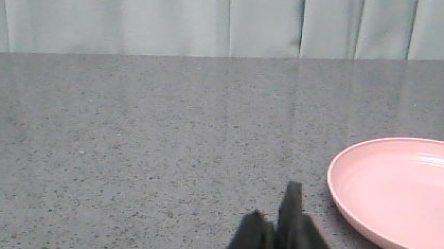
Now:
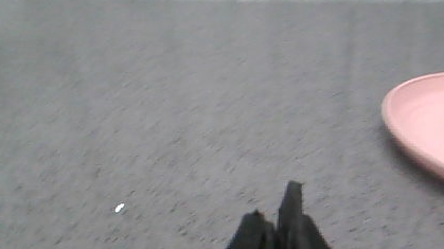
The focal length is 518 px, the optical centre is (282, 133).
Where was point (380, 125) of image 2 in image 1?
[322, 191]
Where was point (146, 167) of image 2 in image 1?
[109, 242]
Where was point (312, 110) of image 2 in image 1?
[261, 176]
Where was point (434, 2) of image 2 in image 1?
[371, 58]
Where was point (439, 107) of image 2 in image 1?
[374, 172]
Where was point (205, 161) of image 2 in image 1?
[163, 233]
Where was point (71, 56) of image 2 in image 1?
[27, 121]
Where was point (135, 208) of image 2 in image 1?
out of view
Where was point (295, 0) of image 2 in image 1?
[242, 56]
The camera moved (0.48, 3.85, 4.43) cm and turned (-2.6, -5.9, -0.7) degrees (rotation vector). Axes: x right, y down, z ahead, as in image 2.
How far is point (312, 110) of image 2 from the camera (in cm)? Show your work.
Same point in image 1: (261, 176)
Lens distortion: small
Corrected for the turn = (261, 176) rotated by (2.6, 5.9, 0.7) degrees = (314, 152)
Disparity in y = 152 - 110 = 42 px
Pixels from centre = 152 - 133 = 19 px
Depth = (focal length * move down - pixels from centre * move ahead) / disparity = (518 * 3.85 - 19 * 4.43) / 42 = (1994.3 - 84.17) / 42 = 1910.13 / 42 = 45.5 cm
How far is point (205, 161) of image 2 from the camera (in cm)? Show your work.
Same point in image 1: (163, 233)
Lens distortion: small
Corrected for the turn = (163, 233) rotated by (2.6, 5.9, 0.7) degrees = (218, 206)
Disparity in y = 206 - 161 = 45 px
Pixels from centre = 206 - 133 = 73 px
Depth = (focal length * move down - pixels from centre * move ahead) / disparity = (518 * 3.85 - 73 * 4.43) / 45 = (1994.3 - 323.39) / 45 = 1670.91 / 45 = 37.1 cm
